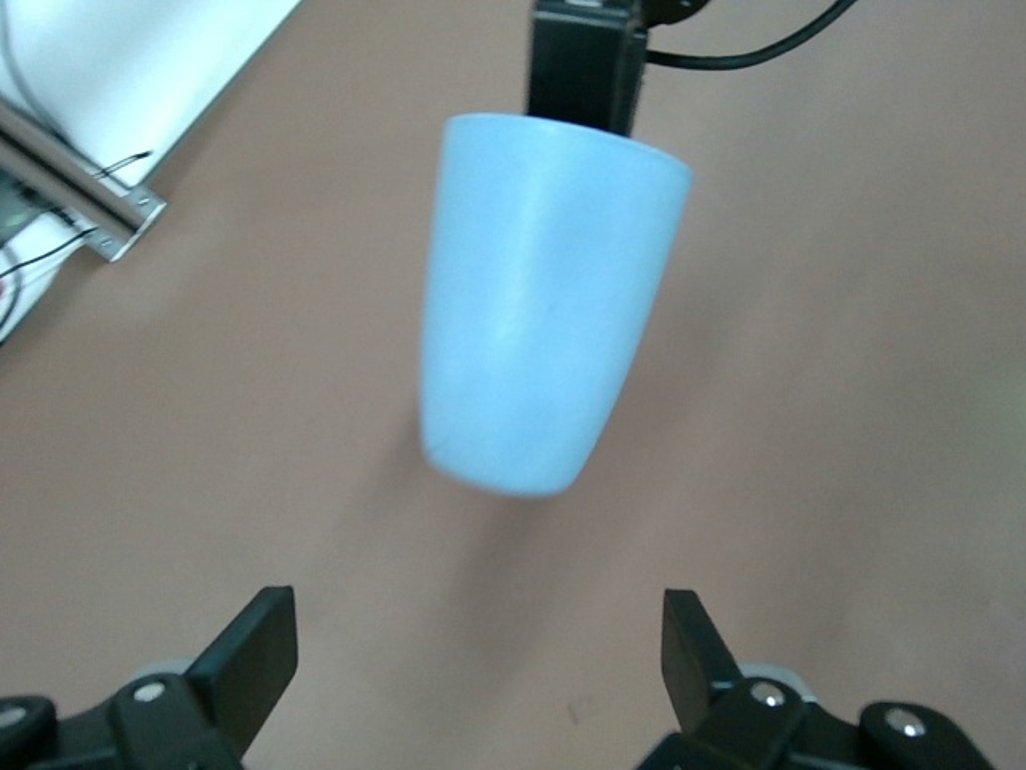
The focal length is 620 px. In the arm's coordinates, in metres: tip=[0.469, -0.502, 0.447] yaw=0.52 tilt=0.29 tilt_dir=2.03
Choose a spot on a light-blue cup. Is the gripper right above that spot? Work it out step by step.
Light-blue cup: pixel (557, 215)
Going straight down, the gripper lands at: (502, 546)
Error right in the image: about 0.024 m
Error up in the image: about 0.118 m
Image right, in the arm's axes = (cos(yaw), sin(yaw)) = (cos(0.52), sin(0.52)) = (0.868, 0.497)
Image up, in the arm's axes = (-sin(yaw), cos(yaw)) = (-0.497, 0.868)
Move = error right * image right + error up * image up = 0.024 * (0.868, 0.497) + 0.118 * (-0.497, 0.868) = (-0.038, 0.114) m
Target = tip + move = (0.469, -0.502) + (-0.038, 0.114) = (0.431, -0.388) m
Distance to move = sqrt((-0.038)^2 + 0.114^2) = 0.120 m
Lined up (within 0.02 m)? 0.120 >= 0.02, so no
